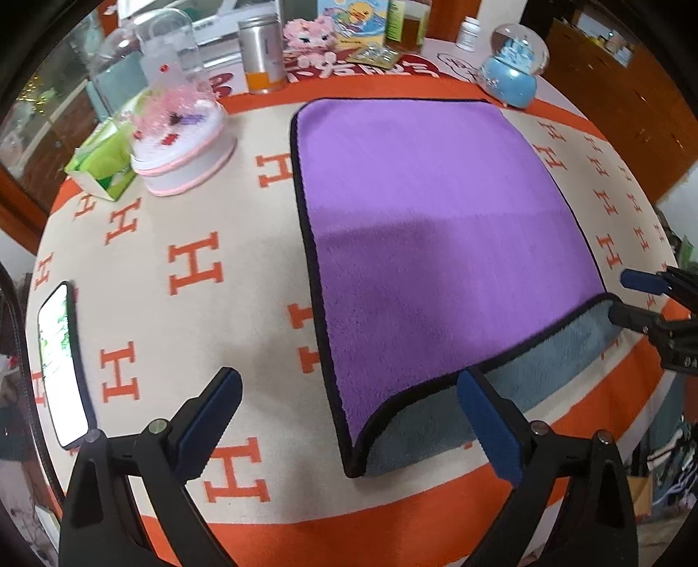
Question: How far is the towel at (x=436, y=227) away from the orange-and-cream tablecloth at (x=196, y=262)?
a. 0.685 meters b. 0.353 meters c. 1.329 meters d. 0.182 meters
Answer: d

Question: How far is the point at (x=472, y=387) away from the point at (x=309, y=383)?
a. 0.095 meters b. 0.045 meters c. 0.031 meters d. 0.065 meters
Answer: a

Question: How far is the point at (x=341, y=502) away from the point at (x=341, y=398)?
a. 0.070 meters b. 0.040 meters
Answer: a

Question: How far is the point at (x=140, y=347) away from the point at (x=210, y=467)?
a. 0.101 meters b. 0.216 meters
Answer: a

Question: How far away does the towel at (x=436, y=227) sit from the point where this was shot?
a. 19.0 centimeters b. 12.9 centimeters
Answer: a

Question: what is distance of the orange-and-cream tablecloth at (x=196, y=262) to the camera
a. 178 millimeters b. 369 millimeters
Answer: a

